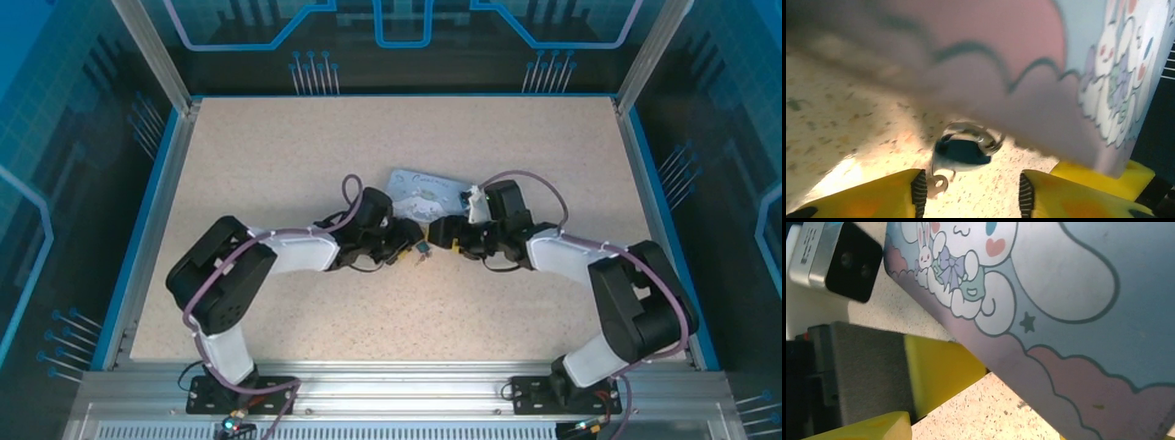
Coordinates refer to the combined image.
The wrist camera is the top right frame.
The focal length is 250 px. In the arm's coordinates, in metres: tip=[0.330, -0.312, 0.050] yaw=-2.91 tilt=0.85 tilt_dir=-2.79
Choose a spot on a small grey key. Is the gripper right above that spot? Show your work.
Small grey key: pixel (936, 182)
Where the gripper would land: (911, 142)
Error right in the picture ≈ 0.013 m
Error up in the picture ≈ -0.033 m
Picture right, in the arm's axes = (cos(yaw), sin(yaw)) = (cos(-2.91), sin(-2.91)) = (-0.973, -0.230)
Picture up, in the arm's axes = (-sin(yaw), cos(yaw)) = (0.230, -0.973)
Move = error right × picture right + error up × picture up = 0.013 × (-0.973, -0.230) + (-0.033) × (0.230, -0.973) = (-0.020, 0.029) m
New position = tip + move = (0.330, -0.312) + (-0.020, 0.029) = (0.310, -0.283) m
Distance to move = √((-0.020)² + 0.029²) = 0.035 m
Lined up (within 0.02 m)? 0.035 ≥ 0.02, so no
